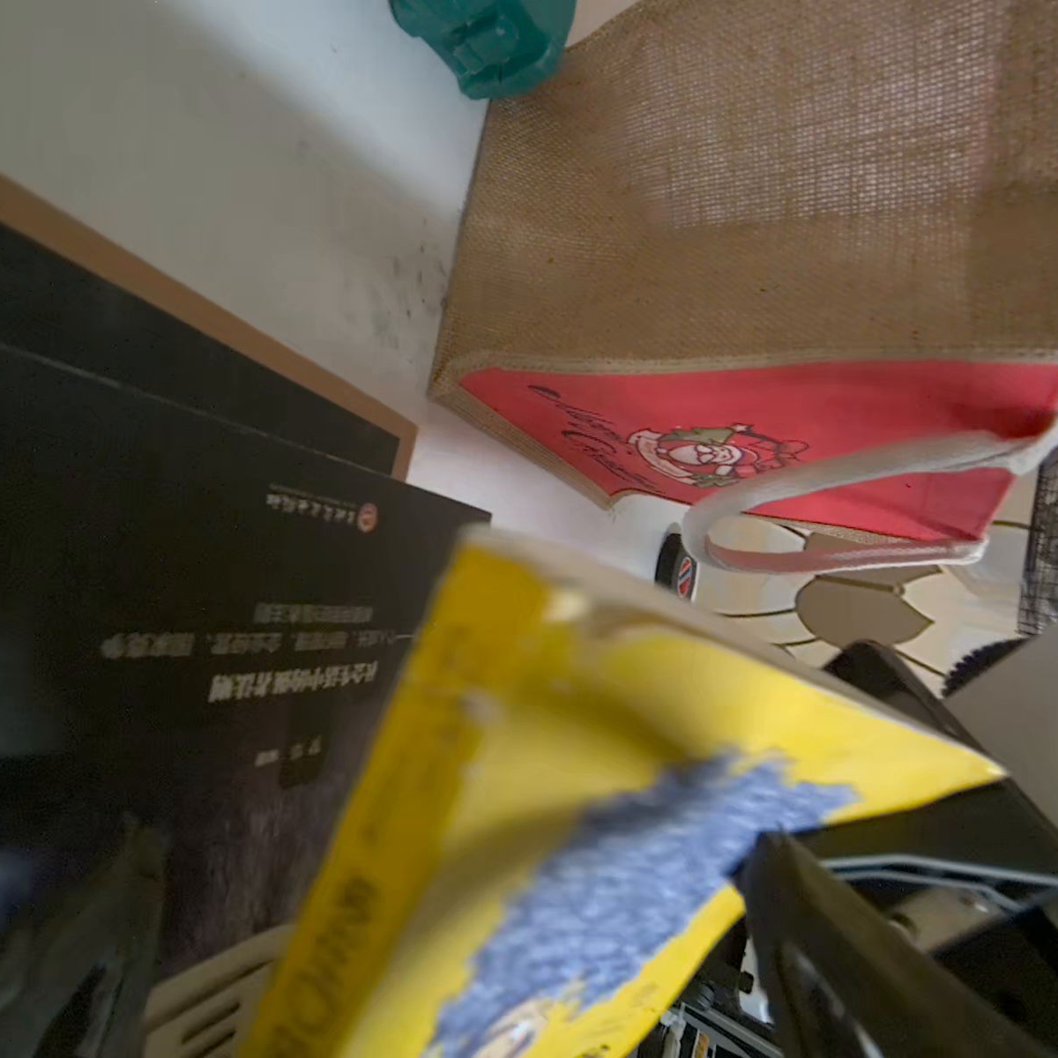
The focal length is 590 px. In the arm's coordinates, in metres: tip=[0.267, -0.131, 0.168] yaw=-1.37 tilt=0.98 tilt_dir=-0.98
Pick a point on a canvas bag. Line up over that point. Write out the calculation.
Canvas bag: pixel (771, 270)
Going straight down, the gripper lands at: (272, 766)
Offset right in the picture ~ 0.213 m
Offset up in the picture ~ 0.125 m
Picture right, in the arm's axes = (cos(yaw), sin(yaw)) = (cos(-1.37), sin(-1.37)) = (0.199, -0.980)
Picture up, in the arm's axes = (-sin(yaw), cos(yaw)) = (0.980, 0.199)
Move = offset right * picture right + offset up * picture up = 0.213 * (0.199, -0.980) + 0.125 * (0.980, 0.199) = (0.165, -0.184) m
New position = tip + move = (0.267, -0.131) + (0.165, -0.184) = (0.432, -0.315) m
Distance to move = sqrt(0.165**2 + (-0.184)**2) = 0.247 m
Already lined up (within 0.02 m)? 0.247 >= 0.02, so no
